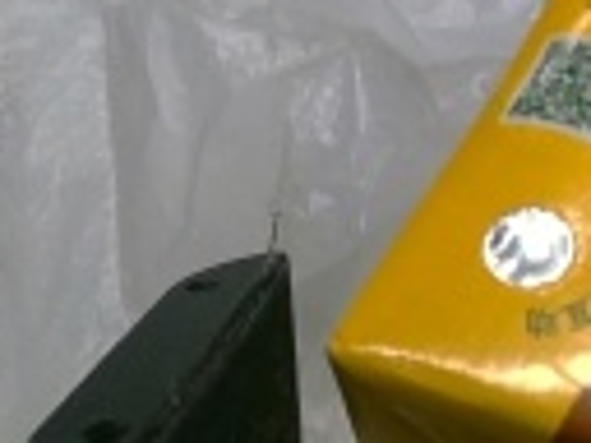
**Question:** Nearer to camera: point [288, 149], or point [464, 191]? Answer in a sentence.
**Answer:** Comparing how far point [288, 149] and point [464, 191] are from the camera, the nearer is point [464, 191].

**Question:** depth from camera for point [464, 163]
Answer in a sentence.
**Answer:** Point [464, 163] appears at a camera distance of 0.073 m.

**Question:** Find out if point [473, 265] is farther than 0.2 m from the camera
**Answer:** no

**Question:** Determine the distance from point [293, 251] to point [473, 265]. Answer in a sentence.
**Answer:** The straight-line distance between point [293, 251] and point [473, 265] is 0.127 m.

**Question:** Depth estimate for point [357, 85], please. Answer in a sentence.
**Answer:** The camera's distance to point [357, 85] comes out to 0.214 m.

**Question:** Point [293, 251] — depth? Answer in a sentence.
**Answer:** The distance from the camera to point [293, 251] is 0.191 m.

**Question:** How far away does point [108, 389] sit from the point where this was shot? Answer in a sentence.
**Answer:** The picture puts point [108, 389] at a depth of 0.076 m.

**Question:** Give me the direct distance from point [357, 85] to point [464, 191]. Answer in a sentence.
**Answer:** The direct distance between point [357, 85] and point [464, 191] works out to 0.147 m.

